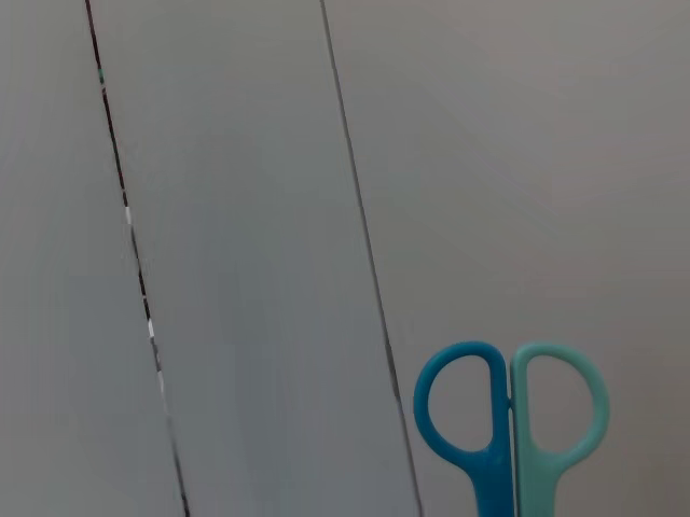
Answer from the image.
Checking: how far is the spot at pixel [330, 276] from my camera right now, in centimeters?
Approximately 52.8 cm

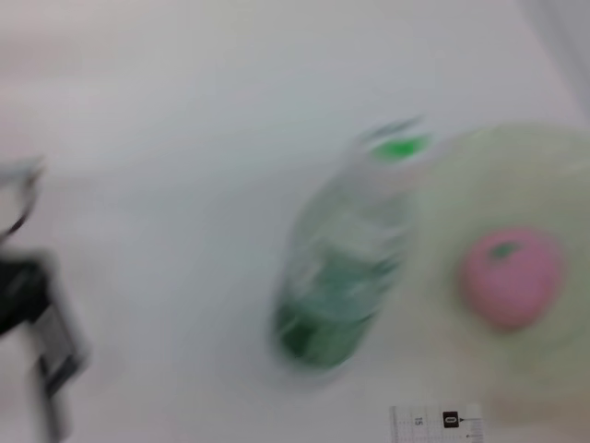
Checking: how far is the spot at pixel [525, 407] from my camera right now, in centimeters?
Approximately 34.3 cm

